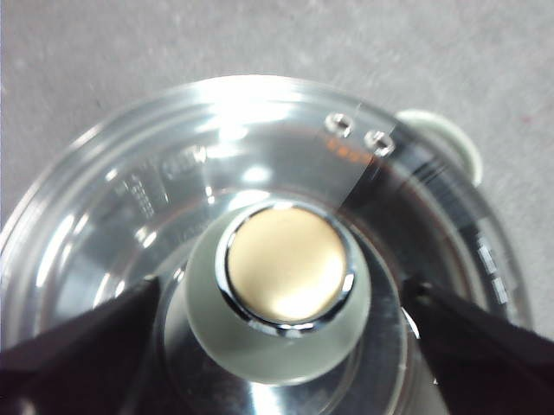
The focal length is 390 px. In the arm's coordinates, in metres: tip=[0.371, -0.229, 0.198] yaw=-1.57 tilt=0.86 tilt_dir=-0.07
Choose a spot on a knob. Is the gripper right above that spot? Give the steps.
Knob: at (286, 264)
Going straight down, the gripper lands at: (283, 287)
Error right in the picture ≈ 0.000 m
Error up in the picture ≈ 0.005 m
Picture right, in the arm's axes = (cos(yaw), sin(yaw)) = (cos(-1.57), sin(-1.57)) = (0.001, -1.000)
Picture up, in the arm's axes = (-sin(yaw), cos(yaw)) = (1.000, 0.001)
Move = error right × picture right + error up × picture up = 0.000 × (0.001, -1.000) + 0.005 × (1.000, 0.001) = (0.005, 0.000) m
Goal = tip + move = (0.371, -0.229) + (0.005, 0.000) = (0.376, -0.229) m
Length of the move = √(0.005² + 0.000²) = 0.005 m
Lined up (within 0.02 m)? 0.005 < 0.02, so yes
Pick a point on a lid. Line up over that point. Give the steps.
Lid: at (174, 165)
Going straight down, the gripper lands at: (283, 287)
Error right in the picture ≈ -0.055 m
Error up in the picture ≈ 0.082 m
Picture right, in the arm's axes = (cos(yaw), sin(yaw)) = (cos(-1.57), sin(-1.57)) = (0.001, -1.000)
Picture up, in the arm's axes = (-sin(yaw), cos(yaw)) = (1.000, 0.001)
Move = error right × picture right + error up × picture up = -0.055 × (0.001, -1.000) + 0.082 × (1.000, 0.001) = (0.082, 0.055) m
Goal = tip + move = (0.371, -0.229) + (0.082, 0.055) = (0.453, -0.174) m
Length of the move = √(0.082² + 0.055²) = 0.099 m
Lined up before moving (within 0.02 m)? 0.099 ≥ 0.02, so no
